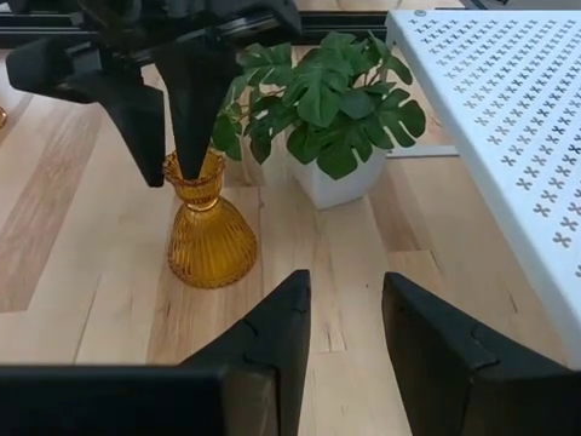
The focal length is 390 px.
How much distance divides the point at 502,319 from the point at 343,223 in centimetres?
14.1

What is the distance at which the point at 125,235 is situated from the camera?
0.33 metres

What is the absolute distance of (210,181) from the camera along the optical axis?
0.817 ft

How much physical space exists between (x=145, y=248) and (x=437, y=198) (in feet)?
0.84

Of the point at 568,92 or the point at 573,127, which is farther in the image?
the point at 568,92

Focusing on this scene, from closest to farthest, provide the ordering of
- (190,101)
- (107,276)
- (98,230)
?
1. (190,101)
2. (107,276)
3. (98,230)

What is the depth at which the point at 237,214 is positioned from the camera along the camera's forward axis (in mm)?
302

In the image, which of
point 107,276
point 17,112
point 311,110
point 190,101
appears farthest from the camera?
point 17,112

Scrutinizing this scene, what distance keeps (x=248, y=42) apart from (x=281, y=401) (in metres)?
0.21

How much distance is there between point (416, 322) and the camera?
7.6cm

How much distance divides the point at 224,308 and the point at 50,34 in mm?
483

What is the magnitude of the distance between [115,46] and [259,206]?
0.17 m

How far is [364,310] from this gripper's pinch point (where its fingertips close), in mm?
182

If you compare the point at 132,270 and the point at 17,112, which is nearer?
the point at 132,270

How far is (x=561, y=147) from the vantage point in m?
0.19

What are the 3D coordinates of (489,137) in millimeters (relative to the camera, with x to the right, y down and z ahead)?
(100, -40, 193)

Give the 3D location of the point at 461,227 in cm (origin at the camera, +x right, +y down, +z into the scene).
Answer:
(14.8, 0.8, 33.3)

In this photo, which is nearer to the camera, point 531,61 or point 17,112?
point 531,61

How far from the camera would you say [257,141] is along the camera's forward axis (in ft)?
1.00

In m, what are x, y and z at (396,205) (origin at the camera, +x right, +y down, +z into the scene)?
(0.095, -0.011, 0.351)

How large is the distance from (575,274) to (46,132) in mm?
467

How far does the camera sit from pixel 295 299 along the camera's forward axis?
0.279 feet

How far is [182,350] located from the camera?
10.25 inches

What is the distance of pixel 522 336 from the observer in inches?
10.43

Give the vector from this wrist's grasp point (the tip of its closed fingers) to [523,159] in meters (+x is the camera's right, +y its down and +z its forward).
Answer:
(0.095, -0.047, 0.074)

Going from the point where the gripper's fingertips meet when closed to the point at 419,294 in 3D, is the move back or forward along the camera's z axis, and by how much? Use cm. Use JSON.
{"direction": "back", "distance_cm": 2.3}

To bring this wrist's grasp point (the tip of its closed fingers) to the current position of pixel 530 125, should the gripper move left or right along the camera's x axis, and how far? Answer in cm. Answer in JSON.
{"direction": "right", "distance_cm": 11.0}
